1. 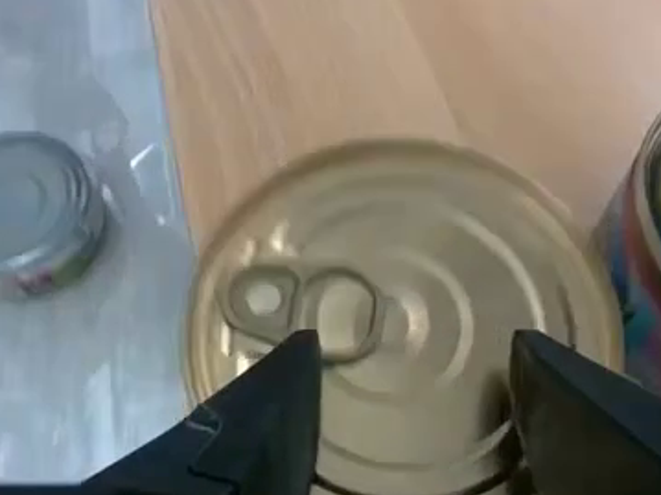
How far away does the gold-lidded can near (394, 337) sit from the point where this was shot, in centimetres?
12.3 cm

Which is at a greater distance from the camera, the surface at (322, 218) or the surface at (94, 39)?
the surface at (94, 39)

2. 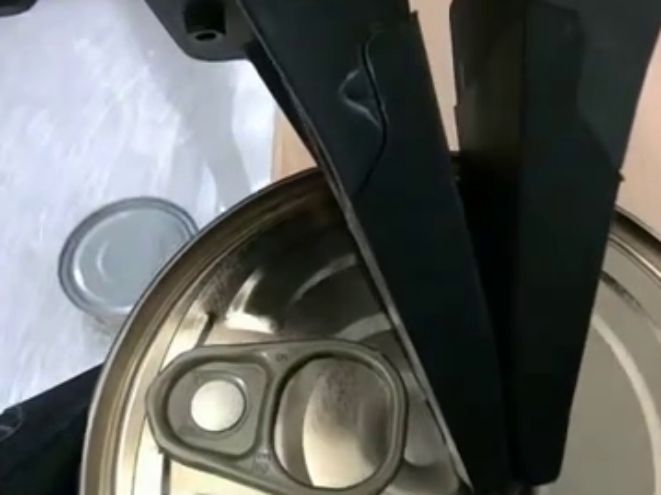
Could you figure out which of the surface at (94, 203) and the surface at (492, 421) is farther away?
the surface at (94, 203)

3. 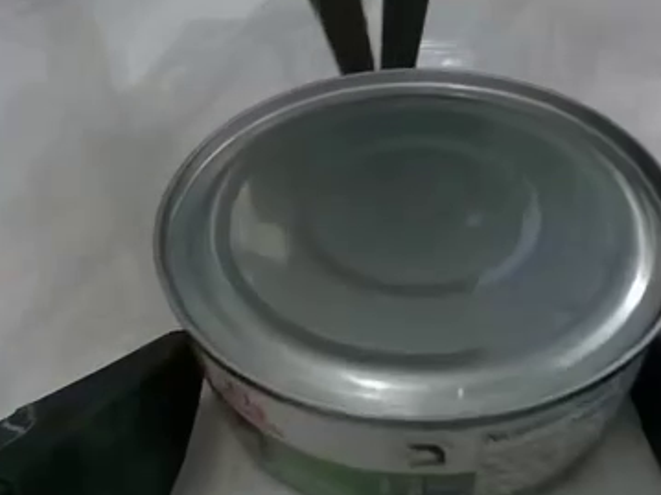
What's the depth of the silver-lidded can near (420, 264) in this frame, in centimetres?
9.2 cm

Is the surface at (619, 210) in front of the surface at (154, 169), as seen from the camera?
yes

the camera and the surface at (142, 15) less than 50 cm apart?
yes

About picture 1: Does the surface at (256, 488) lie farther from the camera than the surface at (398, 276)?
no

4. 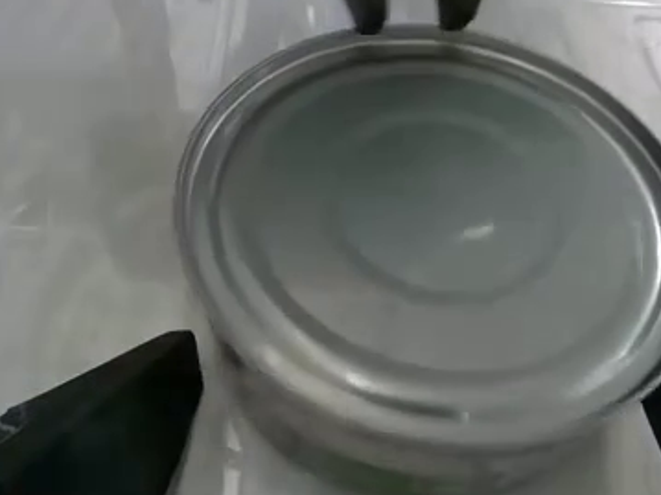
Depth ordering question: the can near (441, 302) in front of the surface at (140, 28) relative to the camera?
yes

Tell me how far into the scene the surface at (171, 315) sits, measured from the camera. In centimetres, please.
12.3 cm

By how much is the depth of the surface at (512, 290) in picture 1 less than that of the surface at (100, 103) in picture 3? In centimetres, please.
8.5 cm

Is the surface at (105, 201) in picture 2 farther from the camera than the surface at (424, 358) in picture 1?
yes

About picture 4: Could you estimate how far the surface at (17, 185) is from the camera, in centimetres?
14.2 cm

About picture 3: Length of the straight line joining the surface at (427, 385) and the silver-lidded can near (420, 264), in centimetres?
2.1 cm

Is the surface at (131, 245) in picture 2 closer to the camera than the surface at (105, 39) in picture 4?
no

